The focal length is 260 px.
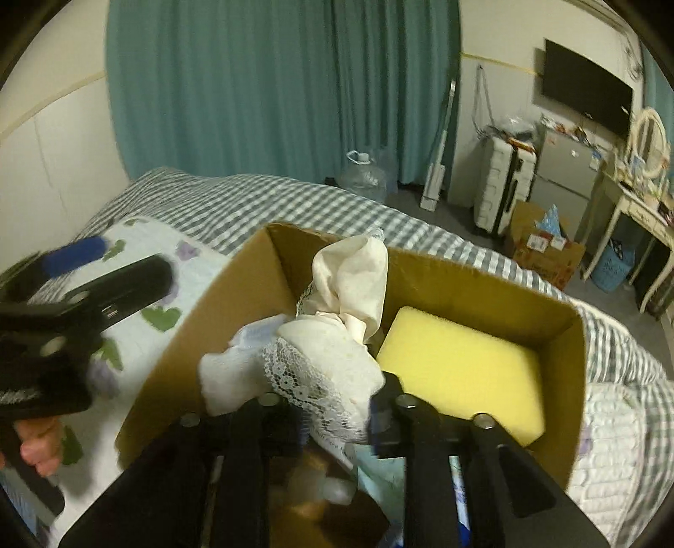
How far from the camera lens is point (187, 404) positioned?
130mm

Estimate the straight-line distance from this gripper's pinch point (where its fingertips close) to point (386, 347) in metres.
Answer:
0.030

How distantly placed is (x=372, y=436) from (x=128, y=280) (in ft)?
0.331

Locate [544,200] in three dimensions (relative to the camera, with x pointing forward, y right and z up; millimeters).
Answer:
(1084, 1195, 473)

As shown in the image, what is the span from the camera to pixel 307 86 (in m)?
1.335

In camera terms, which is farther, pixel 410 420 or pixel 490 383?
pixel 490 383

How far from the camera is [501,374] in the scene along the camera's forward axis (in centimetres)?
12.1

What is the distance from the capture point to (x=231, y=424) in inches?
2.55

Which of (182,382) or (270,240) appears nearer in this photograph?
(182,382)

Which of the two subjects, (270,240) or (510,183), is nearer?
(270,240)

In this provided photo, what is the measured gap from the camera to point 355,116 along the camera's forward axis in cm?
173.9

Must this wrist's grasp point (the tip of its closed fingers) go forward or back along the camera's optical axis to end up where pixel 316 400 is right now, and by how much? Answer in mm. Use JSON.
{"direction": "back", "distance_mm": 49}

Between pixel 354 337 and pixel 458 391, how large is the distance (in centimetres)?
6.5

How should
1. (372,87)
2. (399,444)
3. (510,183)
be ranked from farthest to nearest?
1. (372,87)
2. (510,183)
3. (399,444)

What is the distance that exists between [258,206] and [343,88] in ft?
5.974

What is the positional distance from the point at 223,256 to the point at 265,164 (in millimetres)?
1245

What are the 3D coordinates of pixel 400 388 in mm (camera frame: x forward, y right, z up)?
(92, 25, -40)

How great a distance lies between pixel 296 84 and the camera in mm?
1249

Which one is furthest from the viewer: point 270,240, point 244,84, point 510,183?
point 510,183

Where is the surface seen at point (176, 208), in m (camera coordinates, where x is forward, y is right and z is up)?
(0.374, -0.276, 0.129)

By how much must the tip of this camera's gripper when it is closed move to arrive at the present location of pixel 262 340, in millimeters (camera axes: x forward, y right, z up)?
(16, -45, 3)

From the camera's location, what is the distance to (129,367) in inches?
7.38

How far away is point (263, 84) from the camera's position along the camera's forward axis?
1.058 metres

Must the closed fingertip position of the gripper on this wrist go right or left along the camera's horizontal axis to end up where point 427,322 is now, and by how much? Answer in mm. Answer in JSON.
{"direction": "right", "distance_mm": 55}

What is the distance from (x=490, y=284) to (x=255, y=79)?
4.780 ft

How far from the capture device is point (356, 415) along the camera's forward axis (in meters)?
0.079

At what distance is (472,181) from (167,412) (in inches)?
79.31
